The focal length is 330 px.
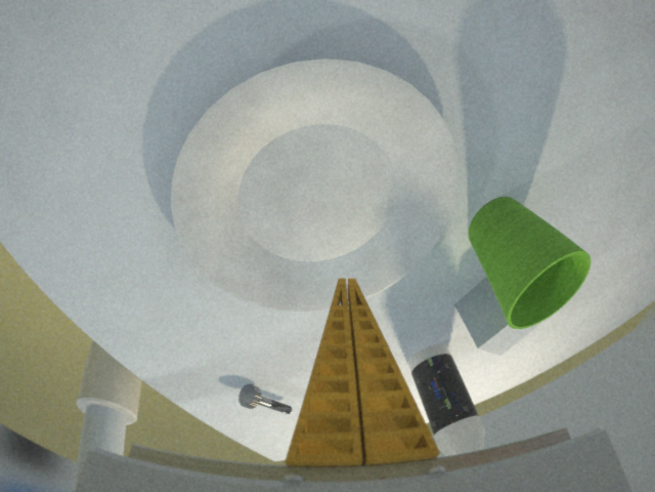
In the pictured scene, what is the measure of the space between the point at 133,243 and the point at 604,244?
0.522m

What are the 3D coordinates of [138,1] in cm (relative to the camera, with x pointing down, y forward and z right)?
(-12.4, 11.5, -9.6)

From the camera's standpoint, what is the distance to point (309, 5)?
13.7cm

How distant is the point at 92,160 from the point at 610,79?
39.8cm

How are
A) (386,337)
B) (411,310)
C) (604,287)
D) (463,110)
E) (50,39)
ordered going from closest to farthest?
(50,39) → (463,110) → (411,310) → (386,337) → (604,287)

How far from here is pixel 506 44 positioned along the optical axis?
0.532ft

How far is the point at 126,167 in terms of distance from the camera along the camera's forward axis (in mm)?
173

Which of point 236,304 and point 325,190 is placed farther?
point 236,304

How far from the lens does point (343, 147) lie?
190 mm

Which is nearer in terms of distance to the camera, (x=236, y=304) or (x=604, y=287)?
(x=236, y=304)

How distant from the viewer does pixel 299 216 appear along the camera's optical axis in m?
0.217

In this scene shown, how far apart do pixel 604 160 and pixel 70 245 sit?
1.569 feet

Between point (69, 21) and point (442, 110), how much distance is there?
0.229 m

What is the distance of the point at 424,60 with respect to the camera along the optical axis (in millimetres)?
166

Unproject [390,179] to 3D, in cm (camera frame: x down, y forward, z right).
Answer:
(-4.3, 21.1, 4.1)

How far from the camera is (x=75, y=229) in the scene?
18.9 cm

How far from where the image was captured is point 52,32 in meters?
0.108
